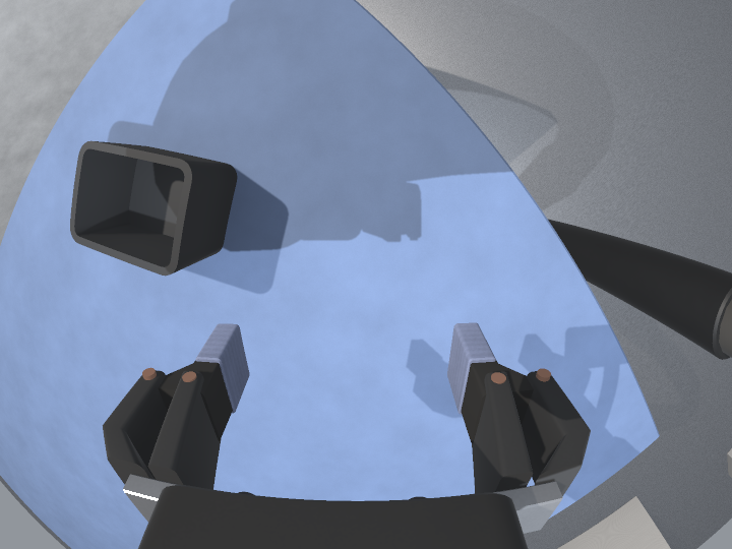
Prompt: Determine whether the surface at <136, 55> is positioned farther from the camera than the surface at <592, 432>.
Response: no

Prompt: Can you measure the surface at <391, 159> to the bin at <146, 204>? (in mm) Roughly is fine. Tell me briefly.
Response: Around 195 mm, point to point.

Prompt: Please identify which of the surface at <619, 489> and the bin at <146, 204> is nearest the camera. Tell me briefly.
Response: The bin at <146, 204> is closer to the camera.

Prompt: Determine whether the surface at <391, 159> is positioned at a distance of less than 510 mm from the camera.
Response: yes

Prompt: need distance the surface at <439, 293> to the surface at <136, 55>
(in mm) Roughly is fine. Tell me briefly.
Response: 318 mm

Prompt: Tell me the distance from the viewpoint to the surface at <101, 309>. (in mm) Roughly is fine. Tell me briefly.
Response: Roughly 279 mm from the viewpoint.

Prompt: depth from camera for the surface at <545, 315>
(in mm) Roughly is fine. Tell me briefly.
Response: Roughly 260 mm from the viewpoint.

